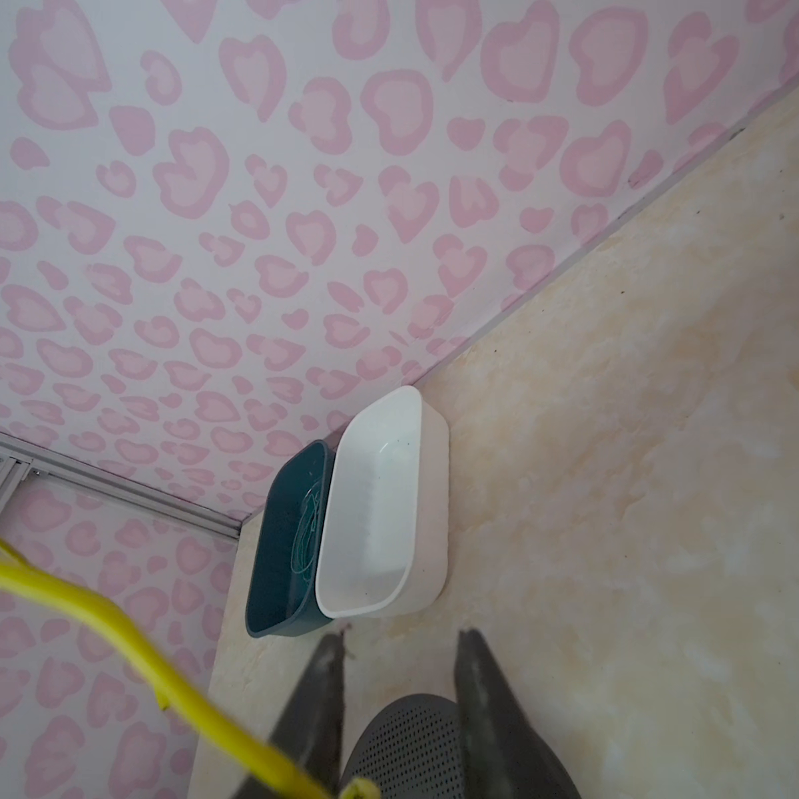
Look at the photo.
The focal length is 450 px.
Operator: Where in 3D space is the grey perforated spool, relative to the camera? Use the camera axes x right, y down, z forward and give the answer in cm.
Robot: (0.8, 24.5, 32.8)
